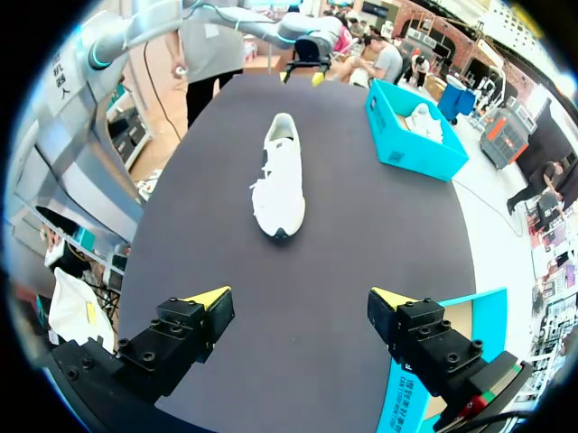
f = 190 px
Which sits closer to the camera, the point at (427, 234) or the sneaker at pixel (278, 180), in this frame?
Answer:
the sneaker at pixel (278, 180)
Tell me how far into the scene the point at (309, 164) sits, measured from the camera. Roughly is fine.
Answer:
19 inches
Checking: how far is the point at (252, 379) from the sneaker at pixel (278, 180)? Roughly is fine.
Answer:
15 inches
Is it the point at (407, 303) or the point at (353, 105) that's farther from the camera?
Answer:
the point at (353, 105)
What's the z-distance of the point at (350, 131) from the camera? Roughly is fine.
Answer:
23 inches
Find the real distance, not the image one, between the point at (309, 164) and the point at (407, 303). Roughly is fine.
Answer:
18 inches
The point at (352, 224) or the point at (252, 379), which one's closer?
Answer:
the point at (252, 379)
